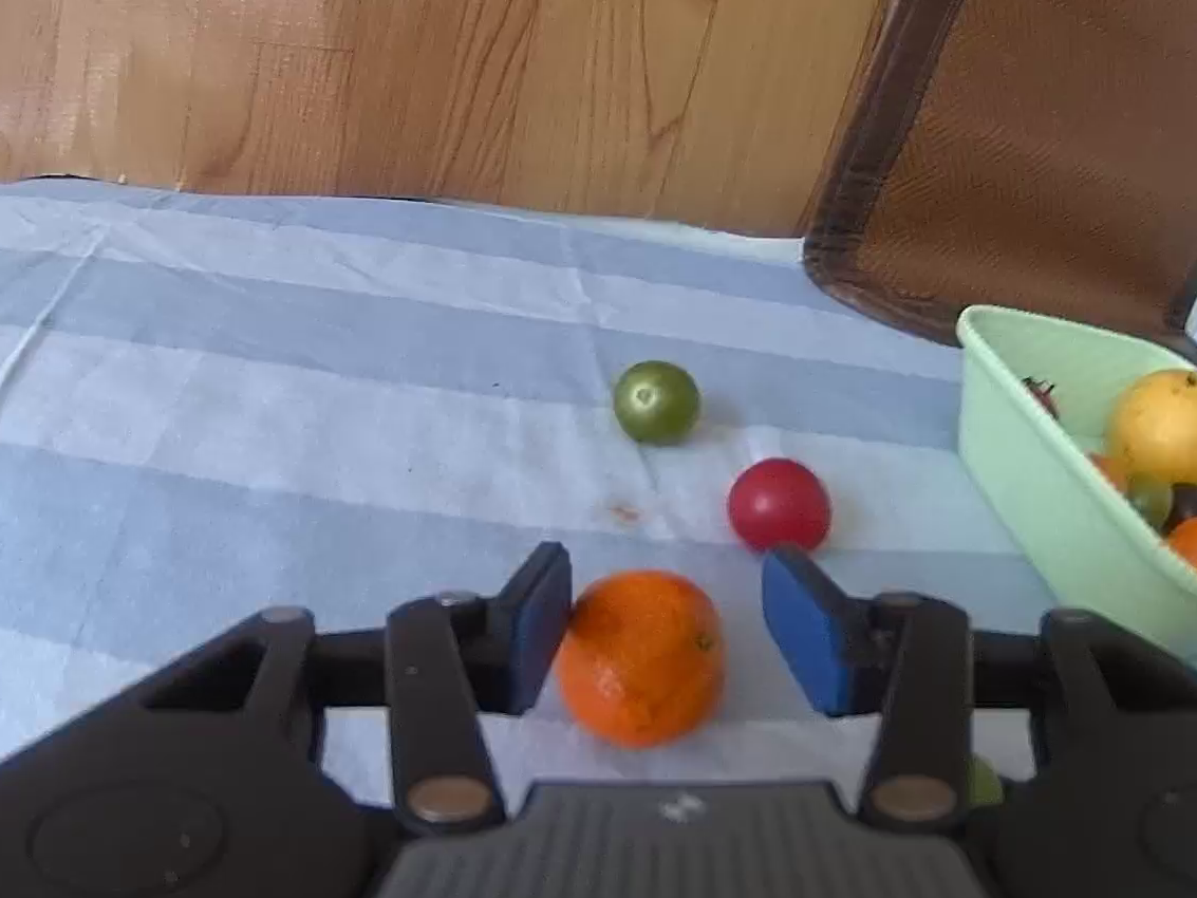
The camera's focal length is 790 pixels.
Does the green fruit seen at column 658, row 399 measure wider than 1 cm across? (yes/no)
yes
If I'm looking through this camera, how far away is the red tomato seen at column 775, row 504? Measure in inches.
8.5 in
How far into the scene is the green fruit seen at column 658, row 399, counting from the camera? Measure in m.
0.248 m
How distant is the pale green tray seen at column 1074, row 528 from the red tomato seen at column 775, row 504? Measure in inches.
4.1 in
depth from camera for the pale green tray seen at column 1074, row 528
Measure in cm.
23.0 cm
